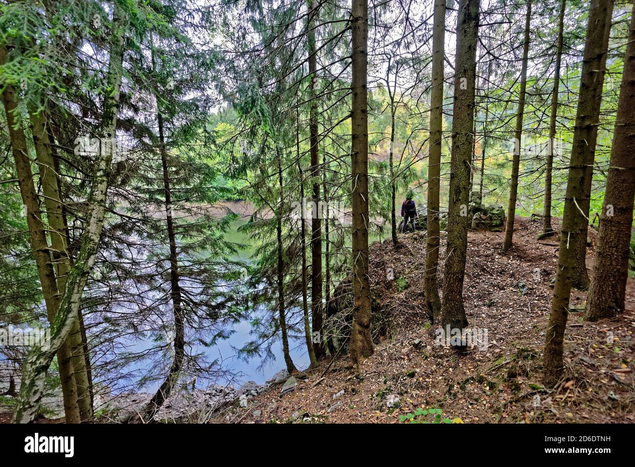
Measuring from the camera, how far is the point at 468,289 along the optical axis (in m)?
6.49

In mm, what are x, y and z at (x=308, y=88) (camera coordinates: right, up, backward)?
(-220, 3540, -6059)

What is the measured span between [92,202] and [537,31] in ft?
34.7

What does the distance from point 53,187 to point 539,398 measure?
7.66 meters

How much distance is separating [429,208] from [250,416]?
6485 mm

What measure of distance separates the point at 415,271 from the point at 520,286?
8.65 feet

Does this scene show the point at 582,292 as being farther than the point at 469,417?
Yes

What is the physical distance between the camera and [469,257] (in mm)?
7758

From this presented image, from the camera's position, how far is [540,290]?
18.3 feet

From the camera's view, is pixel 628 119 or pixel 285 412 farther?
pixel 285 412

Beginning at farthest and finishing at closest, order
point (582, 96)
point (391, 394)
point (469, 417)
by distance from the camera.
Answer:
1. point (391, 394)
2. point (469, 417)
3. point (582, 96)

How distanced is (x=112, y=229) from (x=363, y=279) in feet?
19.7

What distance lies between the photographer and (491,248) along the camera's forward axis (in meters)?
8.23

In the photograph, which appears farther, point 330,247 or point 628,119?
point 330,247

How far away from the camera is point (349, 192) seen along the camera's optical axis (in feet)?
17.9

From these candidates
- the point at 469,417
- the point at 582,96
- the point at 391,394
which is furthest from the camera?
the point at 391,394

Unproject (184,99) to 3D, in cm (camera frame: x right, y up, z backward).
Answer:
(-339, 343, -633)

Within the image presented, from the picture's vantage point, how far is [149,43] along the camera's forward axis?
3566 millimetres

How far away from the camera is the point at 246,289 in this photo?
29.9ft

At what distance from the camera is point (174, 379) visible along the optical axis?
6312mm

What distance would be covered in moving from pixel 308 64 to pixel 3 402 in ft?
46.9

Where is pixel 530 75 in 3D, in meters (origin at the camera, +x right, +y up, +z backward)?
(6.13, 4.55, -7.16)

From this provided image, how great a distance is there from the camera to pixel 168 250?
777 centimetres
